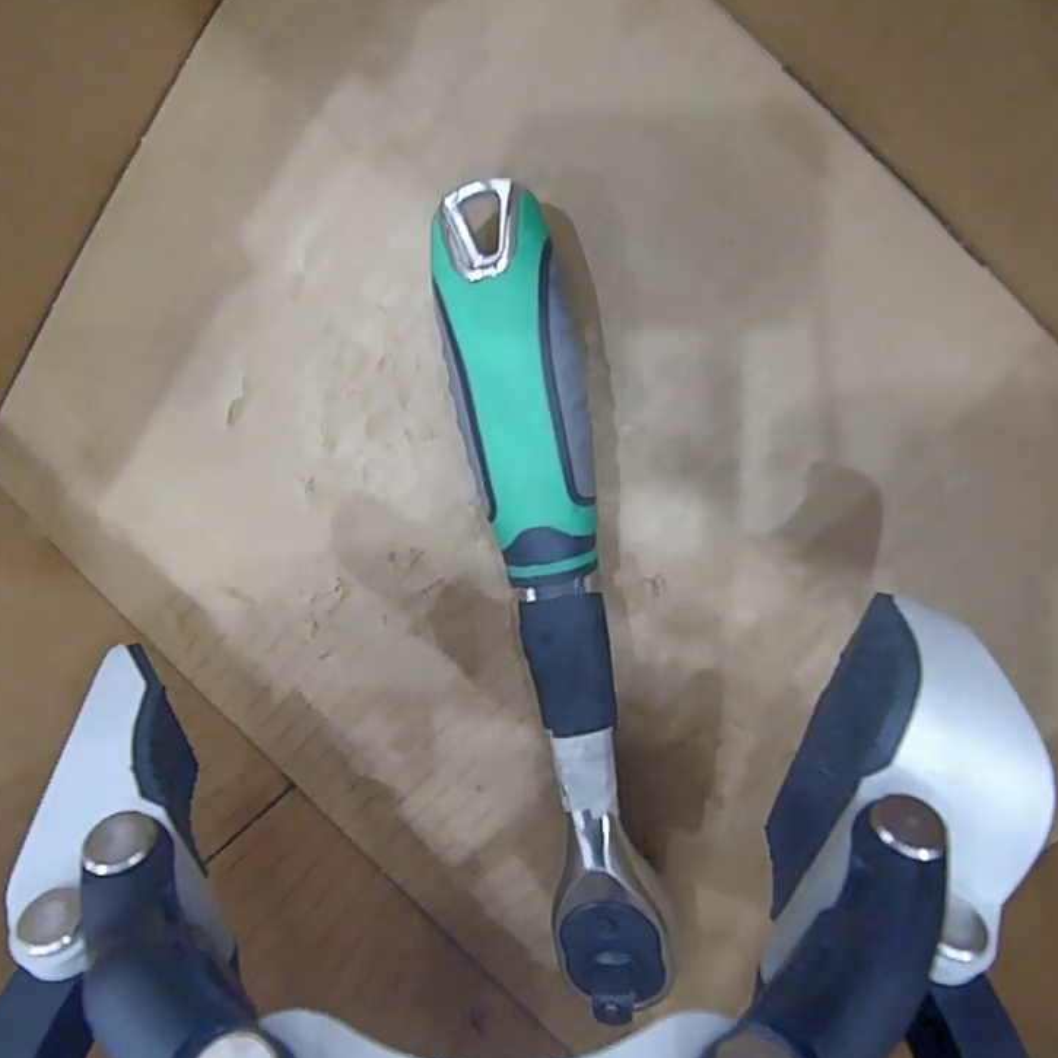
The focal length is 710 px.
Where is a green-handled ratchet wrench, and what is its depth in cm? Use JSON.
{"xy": [508, 336], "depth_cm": 14.0}
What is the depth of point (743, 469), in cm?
16.6
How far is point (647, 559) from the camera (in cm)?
17.7
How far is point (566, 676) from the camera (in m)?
0.160
